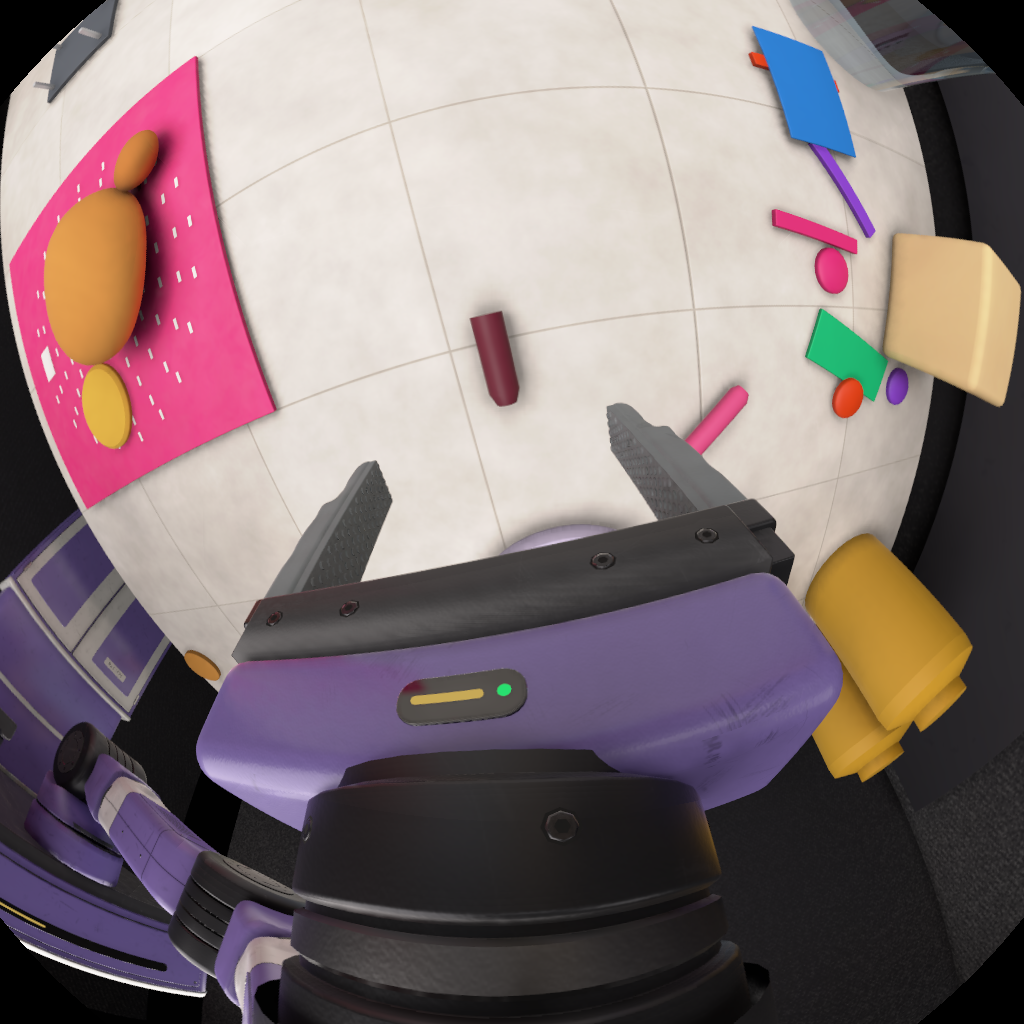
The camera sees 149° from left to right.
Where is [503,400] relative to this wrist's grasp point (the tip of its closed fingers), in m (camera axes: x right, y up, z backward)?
(-0.001, 0.096, -0.241)

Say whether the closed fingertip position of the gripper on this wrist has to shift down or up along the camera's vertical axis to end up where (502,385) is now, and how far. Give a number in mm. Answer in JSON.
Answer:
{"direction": "up", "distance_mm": 110}

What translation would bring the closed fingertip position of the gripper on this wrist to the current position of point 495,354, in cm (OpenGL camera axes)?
(-0.9, 13.9, -21.0)

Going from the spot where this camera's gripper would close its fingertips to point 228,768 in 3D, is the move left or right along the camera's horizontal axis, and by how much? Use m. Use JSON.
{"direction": "left", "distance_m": 0.039}

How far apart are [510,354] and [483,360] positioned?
30 millimetres

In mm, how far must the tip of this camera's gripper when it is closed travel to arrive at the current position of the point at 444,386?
296

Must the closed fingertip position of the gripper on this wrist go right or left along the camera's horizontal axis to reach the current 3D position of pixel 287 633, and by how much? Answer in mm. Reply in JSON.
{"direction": "left", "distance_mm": 38}

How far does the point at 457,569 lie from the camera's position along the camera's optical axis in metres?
0.077

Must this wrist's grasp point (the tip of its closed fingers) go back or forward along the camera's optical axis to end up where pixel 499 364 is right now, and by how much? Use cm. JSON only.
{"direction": "forward", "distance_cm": 21.6}

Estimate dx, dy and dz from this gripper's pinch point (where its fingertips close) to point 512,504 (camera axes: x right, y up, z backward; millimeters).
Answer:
(9, -17, -348)

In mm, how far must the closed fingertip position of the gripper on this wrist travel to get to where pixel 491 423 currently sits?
299

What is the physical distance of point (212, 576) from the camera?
583mm

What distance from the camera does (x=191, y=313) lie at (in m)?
0.346

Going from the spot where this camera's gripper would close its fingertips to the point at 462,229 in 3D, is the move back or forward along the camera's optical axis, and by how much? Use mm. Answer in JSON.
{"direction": "forward", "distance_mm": 165}

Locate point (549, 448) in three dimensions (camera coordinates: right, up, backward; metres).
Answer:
(0.047, 0.080, -0.491)

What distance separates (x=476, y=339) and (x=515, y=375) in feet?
0.194

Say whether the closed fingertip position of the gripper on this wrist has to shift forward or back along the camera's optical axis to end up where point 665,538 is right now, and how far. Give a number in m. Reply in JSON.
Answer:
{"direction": "back", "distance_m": 0.113}

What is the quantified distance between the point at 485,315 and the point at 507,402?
101 mm

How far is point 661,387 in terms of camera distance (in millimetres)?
452

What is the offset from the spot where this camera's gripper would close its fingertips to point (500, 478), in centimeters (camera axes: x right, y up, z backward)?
(-0.6, 1.6, -32.7)
